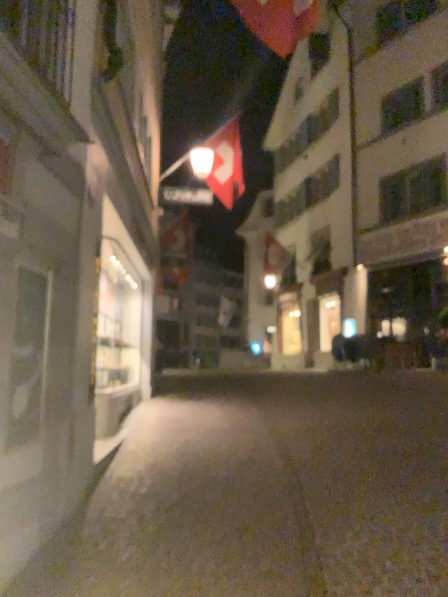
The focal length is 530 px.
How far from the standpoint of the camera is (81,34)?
376 centimetres

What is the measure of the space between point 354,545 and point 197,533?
1055 millimetres

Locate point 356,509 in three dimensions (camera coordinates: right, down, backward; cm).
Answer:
(103, 164, -416)

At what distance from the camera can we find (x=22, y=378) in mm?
3084

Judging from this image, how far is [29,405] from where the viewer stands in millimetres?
3198

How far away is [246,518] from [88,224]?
2538 millimetres

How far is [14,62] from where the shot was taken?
97.9 inches

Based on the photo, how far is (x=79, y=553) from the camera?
333 cm

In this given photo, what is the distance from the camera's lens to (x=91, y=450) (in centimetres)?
441

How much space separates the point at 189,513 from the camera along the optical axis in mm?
3983

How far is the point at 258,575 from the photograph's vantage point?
3169 mm

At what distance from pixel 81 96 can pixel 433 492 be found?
4.14m

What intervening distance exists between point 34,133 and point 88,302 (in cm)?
169

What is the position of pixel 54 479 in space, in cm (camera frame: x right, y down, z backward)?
(-114, 121, -358)

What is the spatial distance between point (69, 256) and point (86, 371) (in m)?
0.99

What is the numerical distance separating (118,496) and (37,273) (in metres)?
2.07

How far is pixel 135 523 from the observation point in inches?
149

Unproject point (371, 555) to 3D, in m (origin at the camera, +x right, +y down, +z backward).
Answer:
(0.94, 1.63, -3.39)
